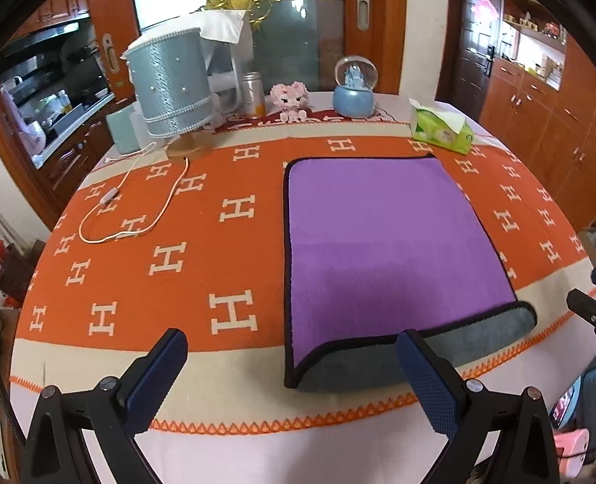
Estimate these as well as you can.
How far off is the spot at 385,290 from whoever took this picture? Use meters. The spot at 385,290 lies at roughly 0.242 meters from the camera.
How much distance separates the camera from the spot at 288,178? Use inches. The camera is separated from the spot at 288,178 by 14.2 inches.
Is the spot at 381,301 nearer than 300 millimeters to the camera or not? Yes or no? yes
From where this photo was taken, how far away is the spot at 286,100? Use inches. The range from the camera to the spot at 286,100 is 19.3 inches.
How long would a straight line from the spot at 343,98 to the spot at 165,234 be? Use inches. The spot at 165,234 lies at a distance from the spot at 343,98 of about 18.3 inches.
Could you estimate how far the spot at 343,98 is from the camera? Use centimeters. The z-distance from the camera to the spot at 343,98 is 49.6 centimeters.
